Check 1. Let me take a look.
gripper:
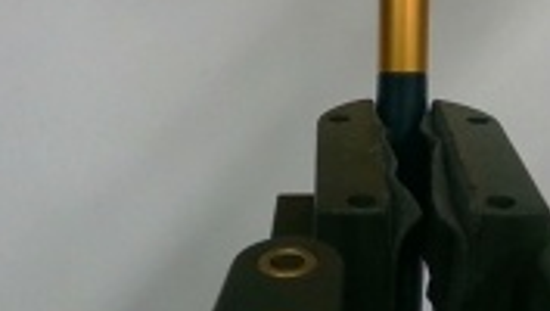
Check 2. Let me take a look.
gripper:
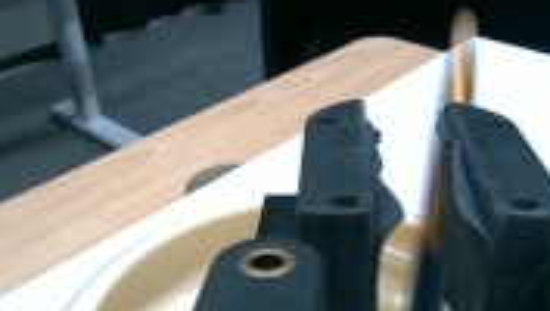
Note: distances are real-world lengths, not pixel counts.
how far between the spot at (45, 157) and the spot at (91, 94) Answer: That's roughly 0.196 metres.
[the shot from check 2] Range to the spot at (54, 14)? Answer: It's roughly 1.717 metres from the lens.
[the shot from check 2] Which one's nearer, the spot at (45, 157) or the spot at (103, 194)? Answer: The spot at (103, 194), I think.
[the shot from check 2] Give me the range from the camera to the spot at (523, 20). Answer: Its depth is about 1.001 metres.
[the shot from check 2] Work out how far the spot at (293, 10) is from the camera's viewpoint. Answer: It's 1.506 metres away.
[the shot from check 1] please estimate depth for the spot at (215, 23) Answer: Maybe 0.203 metres.
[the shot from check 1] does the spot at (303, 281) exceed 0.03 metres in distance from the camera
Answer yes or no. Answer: yes
